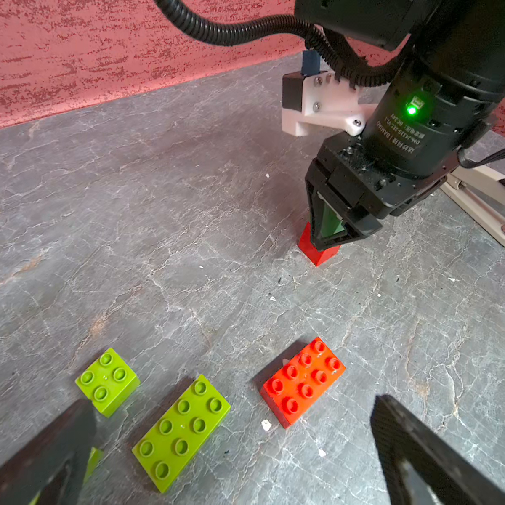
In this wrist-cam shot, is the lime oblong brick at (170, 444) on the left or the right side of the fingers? left
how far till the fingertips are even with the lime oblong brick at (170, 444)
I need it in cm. around 5.2 cm
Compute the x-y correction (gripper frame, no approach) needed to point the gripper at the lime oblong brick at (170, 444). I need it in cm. 4.2 cm left; 10.6 cm down
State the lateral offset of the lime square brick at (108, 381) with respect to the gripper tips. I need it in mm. 92 mm left
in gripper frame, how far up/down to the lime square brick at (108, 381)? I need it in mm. 87 mm down
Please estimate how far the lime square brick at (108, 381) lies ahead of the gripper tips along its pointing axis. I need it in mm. around 84 mm
